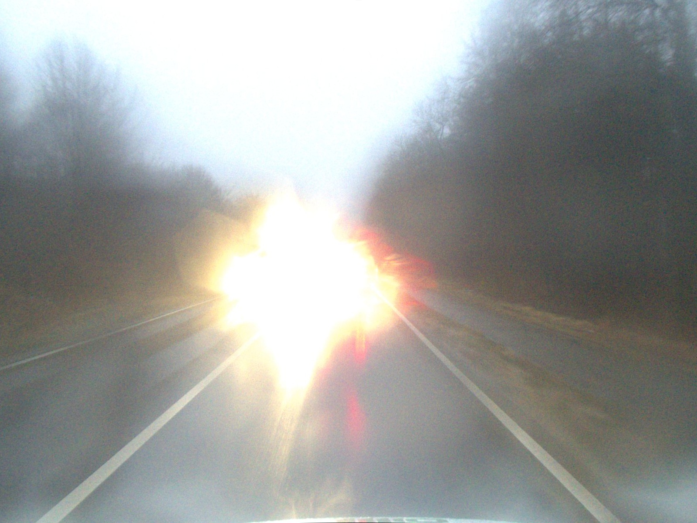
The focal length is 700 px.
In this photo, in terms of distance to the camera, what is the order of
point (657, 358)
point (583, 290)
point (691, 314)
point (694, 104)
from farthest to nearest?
point (583, 290), point (694, 104), point (691, 314), point (657, 358)

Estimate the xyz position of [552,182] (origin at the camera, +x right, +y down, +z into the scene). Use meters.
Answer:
(9.43, -3.48, 32.46)

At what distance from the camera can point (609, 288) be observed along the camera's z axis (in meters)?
26.4

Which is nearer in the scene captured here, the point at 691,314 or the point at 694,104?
the point at 691,314

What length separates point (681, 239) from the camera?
2368cm

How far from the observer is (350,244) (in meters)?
21.6

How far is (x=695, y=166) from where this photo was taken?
2011cm

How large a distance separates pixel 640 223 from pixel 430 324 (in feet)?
33.0

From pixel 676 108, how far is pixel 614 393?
1882cm

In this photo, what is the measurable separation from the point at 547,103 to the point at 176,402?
69.5 ft

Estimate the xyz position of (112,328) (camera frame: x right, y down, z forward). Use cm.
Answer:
(-571, 155, 1711)

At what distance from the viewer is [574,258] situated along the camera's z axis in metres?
31.4

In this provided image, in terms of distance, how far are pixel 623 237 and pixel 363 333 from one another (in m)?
9.77

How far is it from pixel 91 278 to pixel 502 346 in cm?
2248

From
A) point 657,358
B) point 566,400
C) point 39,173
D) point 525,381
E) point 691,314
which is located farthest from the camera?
point 39,173

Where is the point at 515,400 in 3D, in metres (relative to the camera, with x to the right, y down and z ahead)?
(1.87, 1.49, 7.87)

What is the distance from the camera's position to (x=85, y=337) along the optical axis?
15.4 m

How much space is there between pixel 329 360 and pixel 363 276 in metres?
2.62

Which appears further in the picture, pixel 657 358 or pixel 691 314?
pixel 691 314

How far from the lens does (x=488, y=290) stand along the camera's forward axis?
45009mm

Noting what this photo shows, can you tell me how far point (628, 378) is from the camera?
9.62 meters

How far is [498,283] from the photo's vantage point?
43.8 m

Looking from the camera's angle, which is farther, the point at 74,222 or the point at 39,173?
the point at 74,222
